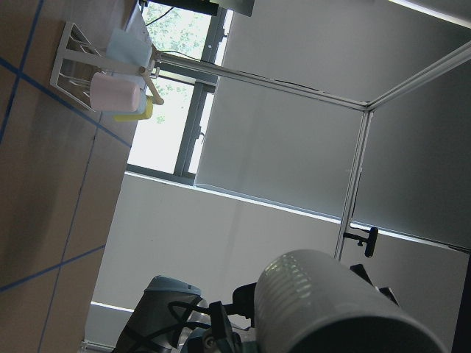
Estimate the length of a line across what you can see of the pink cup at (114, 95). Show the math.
True span ≈ 6.3 cm
Edges: (114, 110), (115, 78)
Apparent span = √((115 - 114)² + (110 - 78)²) = 32 px
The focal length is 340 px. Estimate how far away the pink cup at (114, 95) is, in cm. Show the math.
Distance from the camera = focal length · true span / apparent span = 340 · 6.3 / 32 = 66.9 cm
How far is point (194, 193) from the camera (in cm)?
244.8
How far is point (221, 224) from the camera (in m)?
2.45
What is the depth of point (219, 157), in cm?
256.6
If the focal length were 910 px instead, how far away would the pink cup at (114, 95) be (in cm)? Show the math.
Distance from the camera = focal length · true span / apparent span = 910 · 6.3 / 32 = 179.2 cm
